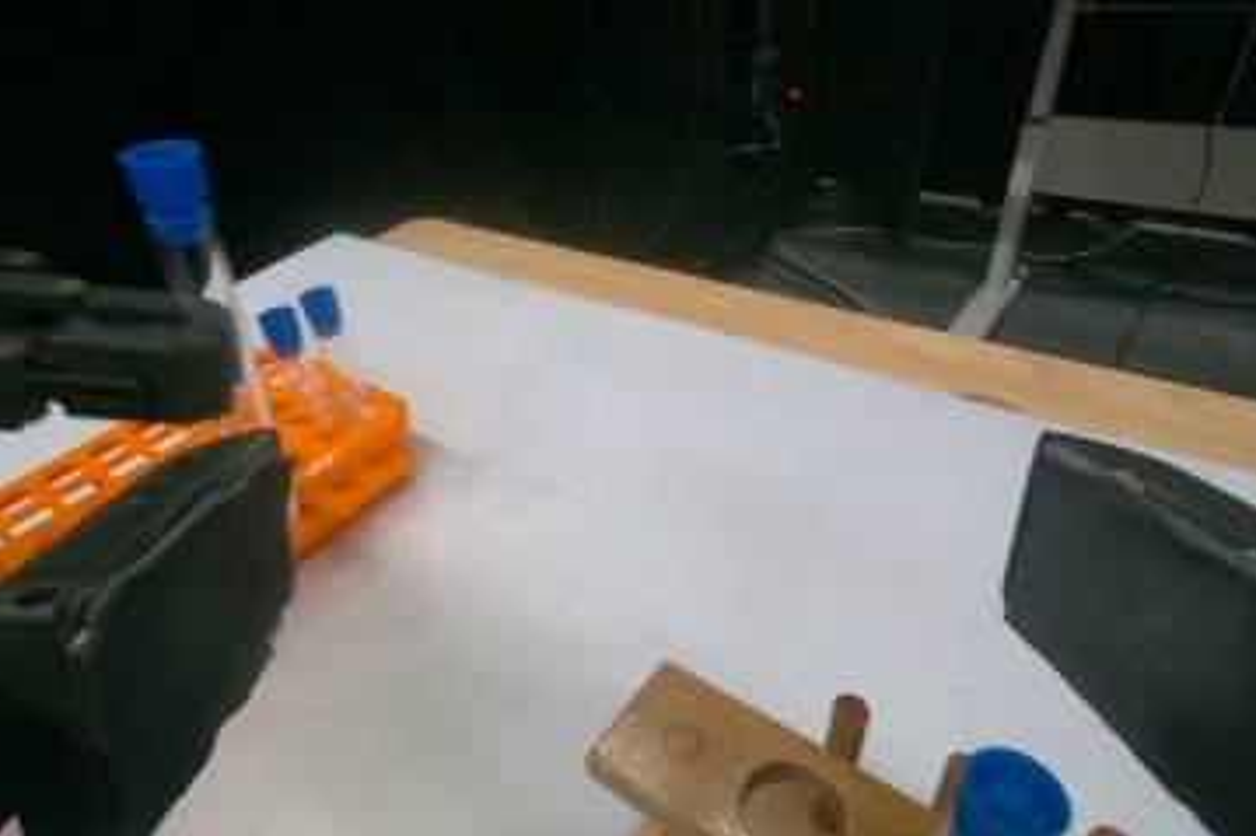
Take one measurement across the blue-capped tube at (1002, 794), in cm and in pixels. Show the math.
Actual size ≈ 1.7 cm
Edge pixels: (960, 794), (1065, 794)
Size in pixels = 1065 − 960 = 105 px
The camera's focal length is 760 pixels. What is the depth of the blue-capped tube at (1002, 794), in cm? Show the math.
Depth = focal length × actual size / size in pixels = 760 × 1.7 / 105 = 12.3 cm
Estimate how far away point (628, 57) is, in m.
1.50
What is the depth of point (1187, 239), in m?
1.76
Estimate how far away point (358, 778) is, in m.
0.27
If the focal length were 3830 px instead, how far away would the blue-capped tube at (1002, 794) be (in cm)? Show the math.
Depth = focal length × actual size / size in pixels = 3830 × 1.7 / 105 = 62.0 cm
